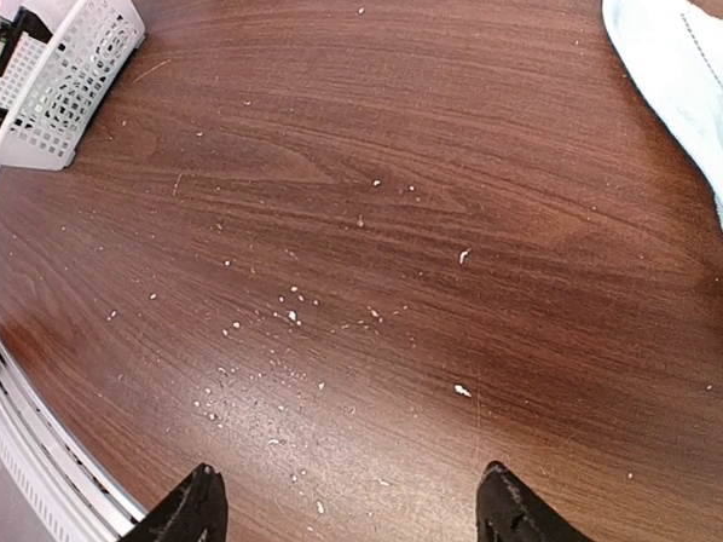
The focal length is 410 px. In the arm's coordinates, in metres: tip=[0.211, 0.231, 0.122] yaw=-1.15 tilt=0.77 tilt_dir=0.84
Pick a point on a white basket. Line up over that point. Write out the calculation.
White basket: at (55, 82)
Spot straight below the gripper: (431, 431)
Gap right in the image ≈ -0.308 m
Gap up in the image ≈ 0.288 m
Image right, in the arm's axes = (cos(yaw), sin(yaw)) = (cos(-1.15), sin(-1.15)) = (0.408, -0.913)
Image up, in the arm's axes = (-sin(yaw), cos(yaw)) = (0.913, 0.408)
Move = gap right × image right + gap up × image up = -0.308 × (0.408, -0.913) + 0.288 × (0.913, 0.408) = (0.137, 0.399) m
New position = tip + move = (0.211, 0.231) + (0.137, 0.399) = (0.348, 0.630) m
Length of the move = √(0.137² + 0.399²) = 0.422 m
Lined up to begin with (within 0.02 m)? 0.422 ≥ 0.02, so no
